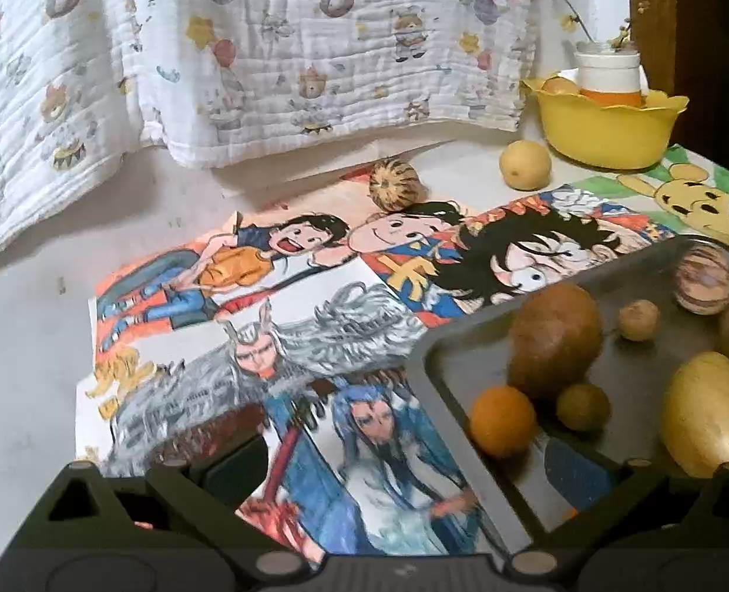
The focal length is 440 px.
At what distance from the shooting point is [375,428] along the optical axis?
22.3cm

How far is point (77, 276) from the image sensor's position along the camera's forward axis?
0.39 m

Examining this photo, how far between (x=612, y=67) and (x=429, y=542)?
0.51 metres

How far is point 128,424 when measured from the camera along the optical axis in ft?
0.78

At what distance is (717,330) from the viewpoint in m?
0.23

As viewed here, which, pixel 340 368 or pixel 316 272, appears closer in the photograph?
pixel 340 368

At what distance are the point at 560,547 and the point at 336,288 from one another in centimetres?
29.0

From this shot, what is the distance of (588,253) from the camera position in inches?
13.07

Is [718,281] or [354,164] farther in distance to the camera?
[354,164]

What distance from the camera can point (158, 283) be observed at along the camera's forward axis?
0.38 meters

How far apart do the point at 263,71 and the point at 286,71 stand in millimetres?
26

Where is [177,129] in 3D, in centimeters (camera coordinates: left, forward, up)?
(15.9, 32.5, 14.2)

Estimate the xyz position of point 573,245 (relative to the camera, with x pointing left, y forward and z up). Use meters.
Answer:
(-0.178, 0.343, 0.047)

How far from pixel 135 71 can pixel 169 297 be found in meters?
0.21

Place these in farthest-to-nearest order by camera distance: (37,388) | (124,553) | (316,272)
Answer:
(37,388) → (316,272) → (124,553)

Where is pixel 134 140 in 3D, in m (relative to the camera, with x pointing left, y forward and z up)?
(0.221, 0.355, 0.151)

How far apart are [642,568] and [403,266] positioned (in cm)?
31.3

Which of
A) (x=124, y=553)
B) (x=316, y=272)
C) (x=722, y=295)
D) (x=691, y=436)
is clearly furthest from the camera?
(x=316, y=272)

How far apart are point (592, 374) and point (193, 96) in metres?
0.36

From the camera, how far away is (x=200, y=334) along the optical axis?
31.7 cm

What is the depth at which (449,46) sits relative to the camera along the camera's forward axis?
42.8 cm

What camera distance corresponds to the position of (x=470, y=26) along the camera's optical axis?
1.382ft
